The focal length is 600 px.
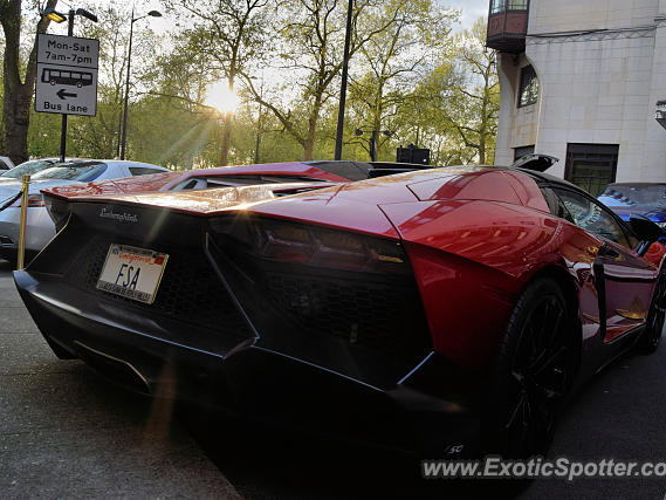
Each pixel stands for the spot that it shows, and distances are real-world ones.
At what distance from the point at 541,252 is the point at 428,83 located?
29523 millimetres

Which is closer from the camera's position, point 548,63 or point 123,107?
point 548,63

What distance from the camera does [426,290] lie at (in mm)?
1819

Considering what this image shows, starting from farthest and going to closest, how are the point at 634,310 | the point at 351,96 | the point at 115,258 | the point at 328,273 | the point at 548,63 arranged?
1. the point at 351,96
2. the point at 548,63
3. the point at 634,310
4. the point at 115,258
5. the point at 328,273

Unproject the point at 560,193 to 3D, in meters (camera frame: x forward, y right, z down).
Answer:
(3.41, 1.28, -0.32)

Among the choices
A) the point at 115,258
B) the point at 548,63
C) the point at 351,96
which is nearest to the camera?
the point at 115,258

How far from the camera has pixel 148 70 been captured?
27818 mm

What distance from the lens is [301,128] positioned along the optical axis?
3170cm

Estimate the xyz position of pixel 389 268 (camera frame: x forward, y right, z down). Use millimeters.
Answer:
(1825, 170, 57)

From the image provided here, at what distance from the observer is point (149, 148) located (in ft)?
134

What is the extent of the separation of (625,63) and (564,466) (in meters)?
22.7

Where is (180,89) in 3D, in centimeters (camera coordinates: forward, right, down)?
(2717, -686, -723)

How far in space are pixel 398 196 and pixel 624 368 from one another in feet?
9.62

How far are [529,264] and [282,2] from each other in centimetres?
2665

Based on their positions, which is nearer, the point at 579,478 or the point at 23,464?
the point at 23,464

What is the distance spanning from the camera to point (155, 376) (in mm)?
2064

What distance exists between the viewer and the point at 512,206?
8.23ft

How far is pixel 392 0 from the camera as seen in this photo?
2915 cm

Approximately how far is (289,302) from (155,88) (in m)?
29.2

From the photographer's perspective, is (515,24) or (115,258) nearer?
(115,258)

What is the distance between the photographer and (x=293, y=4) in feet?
87.8

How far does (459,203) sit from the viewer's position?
2233 millimetres

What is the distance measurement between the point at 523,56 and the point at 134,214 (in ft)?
85.4
